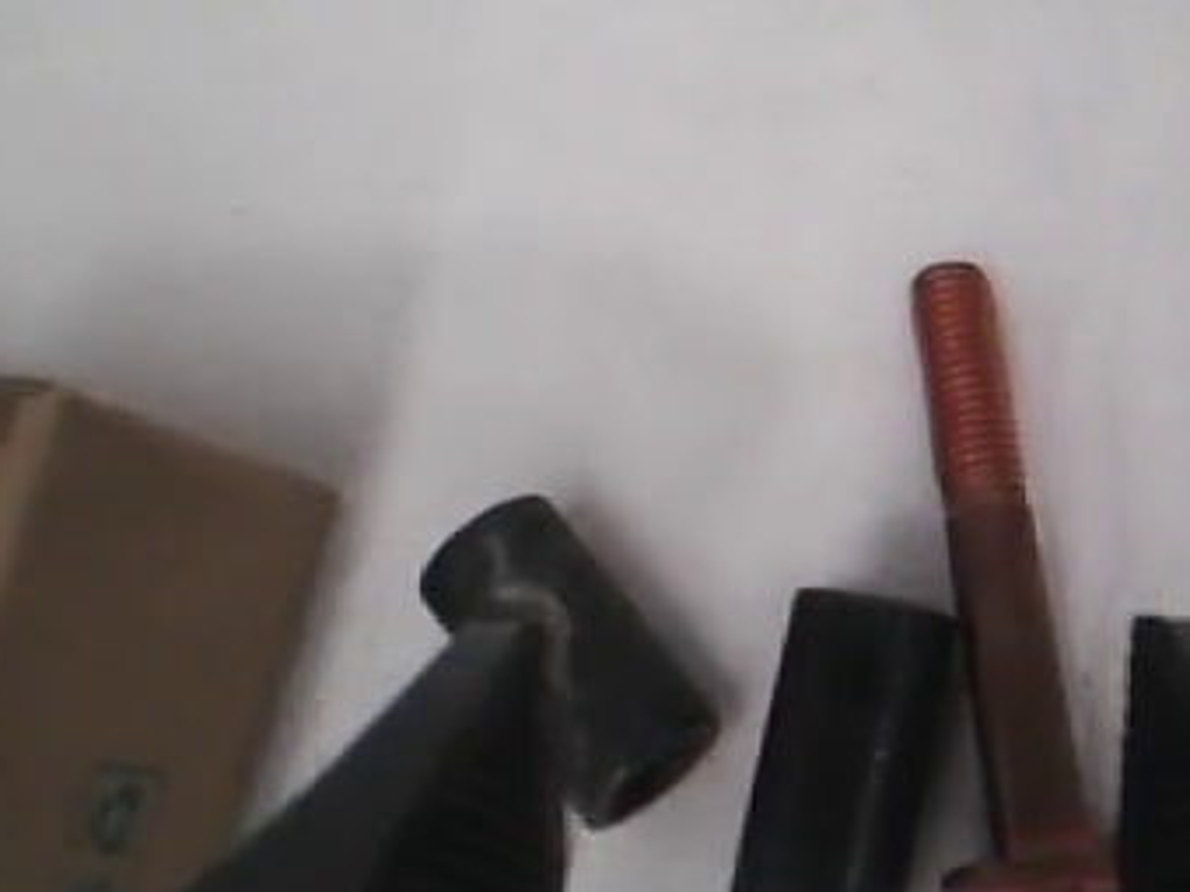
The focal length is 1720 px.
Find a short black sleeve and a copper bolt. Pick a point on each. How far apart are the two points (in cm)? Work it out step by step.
Short black sleeve: pixel (852, 764), depth: about 18.0 cm
Copper bolt: pixel (1002, 613), depth: about 18.6 cm
Difference in the image plane: about 2.2 cm
Depth difference = 18.6 - 18.0 = 0.6 cm
Straight-line distance = sqrt(difference in the image plane^2 + depth difference^2) = sqrt(2.2^2 + 0.6^2) = 2.3 cm
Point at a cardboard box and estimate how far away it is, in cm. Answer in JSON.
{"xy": [103, 718], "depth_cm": 18.0}
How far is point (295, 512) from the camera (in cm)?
20.9
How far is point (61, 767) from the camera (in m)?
0.174
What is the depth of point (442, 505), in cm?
21.6
